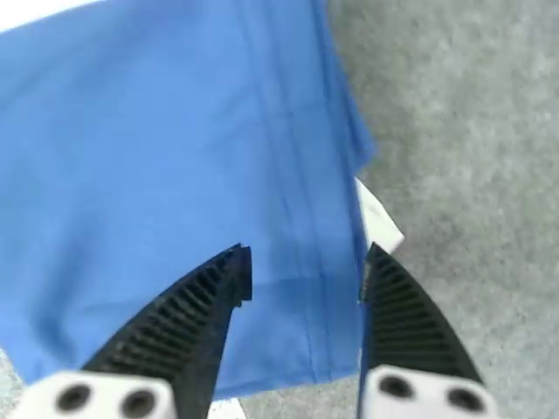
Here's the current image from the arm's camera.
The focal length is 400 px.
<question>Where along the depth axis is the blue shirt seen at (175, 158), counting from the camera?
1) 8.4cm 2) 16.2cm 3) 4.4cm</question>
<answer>2</answer>
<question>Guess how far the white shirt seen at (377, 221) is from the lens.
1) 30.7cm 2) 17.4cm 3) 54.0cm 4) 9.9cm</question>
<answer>2</answer>
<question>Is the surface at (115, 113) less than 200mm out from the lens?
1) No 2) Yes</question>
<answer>2</answer>
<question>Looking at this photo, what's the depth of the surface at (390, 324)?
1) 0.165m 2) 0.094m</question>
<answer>2</answer>
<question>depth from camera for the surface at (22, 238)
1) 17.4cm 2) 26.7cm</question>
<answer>1</answer>
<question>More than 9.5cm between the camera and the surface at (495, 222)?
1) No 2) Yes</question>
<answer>2</answer>
